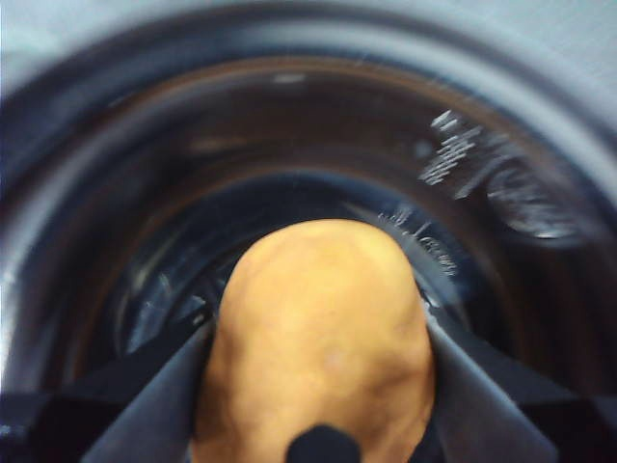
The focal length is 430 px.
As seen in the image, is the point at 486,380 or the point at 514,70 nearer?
the point at 486,380

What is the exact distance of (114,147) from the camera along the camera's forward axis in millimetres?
152

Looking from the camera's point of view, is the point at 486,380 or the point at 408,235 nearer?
the point at 486,380

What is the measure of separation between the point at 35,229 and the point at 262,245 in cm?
8.2

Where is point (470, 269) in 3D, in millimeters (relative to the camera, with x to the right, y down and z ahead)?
(59, 15, 167)

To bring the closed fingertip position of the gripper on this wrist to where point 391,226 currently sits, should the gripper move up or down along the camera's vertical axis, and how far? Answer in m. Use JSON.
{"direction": "up", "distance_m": 0.027}

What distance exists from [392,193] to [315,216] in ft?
0.102

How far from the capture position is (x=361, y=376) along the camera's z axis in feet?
0.309

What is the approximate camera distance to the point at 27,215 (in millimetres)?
141

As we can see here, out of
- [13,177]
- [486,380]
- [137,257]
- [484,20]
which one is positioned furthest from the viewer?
[484,20]

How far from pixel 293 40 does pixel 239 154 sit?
0.045m

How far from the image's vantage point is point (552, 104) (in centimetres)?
14.0

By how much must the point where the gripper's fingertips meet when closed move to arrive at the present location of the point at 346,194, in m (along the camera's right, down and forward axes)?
(0.012, -0.040, 0.036)

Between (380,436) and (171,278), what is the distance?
106 mm

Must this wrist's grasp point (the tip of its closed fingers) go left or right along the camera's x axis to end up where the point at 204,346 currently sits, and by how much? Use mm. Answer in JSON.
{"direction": "left", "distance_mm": 29}

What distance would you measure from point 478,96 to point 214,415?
124 mm

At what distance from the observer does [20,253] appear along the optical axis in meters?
0.140

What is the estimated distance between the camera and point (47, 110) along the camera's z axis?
14.0 centimetres

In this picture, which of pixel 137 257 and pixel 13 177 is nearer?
pixel 13 177

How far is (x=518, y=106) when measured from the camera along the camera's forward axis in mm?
142

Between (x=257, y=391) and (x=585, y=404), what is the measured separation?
6.0 centimetres

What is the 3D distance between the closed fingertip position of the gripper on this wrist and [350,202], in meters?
0.053

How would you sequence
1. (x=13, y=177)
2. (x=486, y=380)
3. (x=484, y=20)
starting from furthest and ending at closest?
1. (x=484, y=20)
2. (x=13, y=177)
3. (x=486, y=380)

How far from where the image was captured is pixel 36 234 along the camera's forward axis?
0.142 metres

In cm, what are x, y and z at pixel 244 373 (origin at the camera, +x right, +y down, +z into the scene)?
(-1.6, 3.2, 9.6)

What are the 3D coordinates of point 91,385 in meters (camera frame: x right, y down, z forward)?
(-0.043, 0.029, 0.083)

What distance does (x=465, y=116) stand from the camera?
0.485ft
